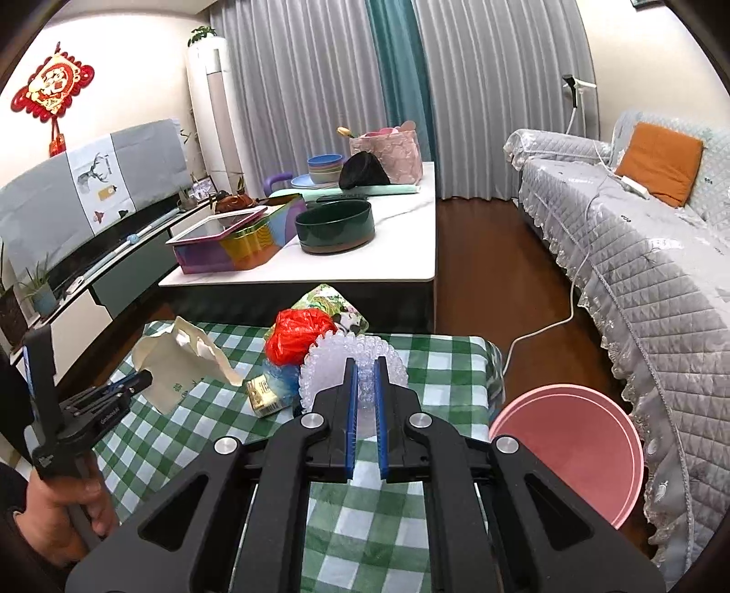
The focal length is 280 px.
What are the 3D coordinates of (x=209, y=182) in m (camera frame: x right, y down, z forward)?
(-1.124, -0.846, 1.674)

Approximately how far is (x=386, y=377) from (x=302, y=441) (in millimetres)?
46

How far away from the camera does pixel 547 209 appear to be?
1021mm

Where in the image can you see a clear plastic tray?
(329, 365)

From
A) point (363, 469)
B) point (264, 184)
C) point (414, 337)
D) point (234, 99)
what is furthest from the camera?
point (234, 99)

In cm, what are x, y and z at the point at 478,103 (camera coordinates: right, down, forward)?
(82.9, -142.5, 154.8)

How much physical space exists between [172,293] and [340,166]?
642 millimetres

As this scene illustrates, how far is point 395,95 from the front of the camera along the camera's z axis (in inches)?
64.48

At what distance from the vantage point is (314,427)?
75 mm

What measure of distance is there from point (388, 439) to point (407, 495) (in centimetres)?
22.1

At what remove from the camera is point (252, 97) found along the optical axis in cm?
179.4

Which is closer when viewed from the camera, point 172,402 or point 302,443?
point 302,443

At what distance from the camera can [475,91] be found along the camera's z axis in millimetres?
1505

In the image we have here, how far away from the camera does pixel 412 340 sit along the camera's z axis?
1.350 feet

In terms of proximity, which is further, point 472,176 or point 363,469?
point 472,176

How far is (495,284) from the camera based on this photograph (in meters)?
1.056

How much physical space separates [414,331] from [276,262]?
10.51 inches

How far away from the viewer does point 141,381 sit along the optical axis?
0.703 feet
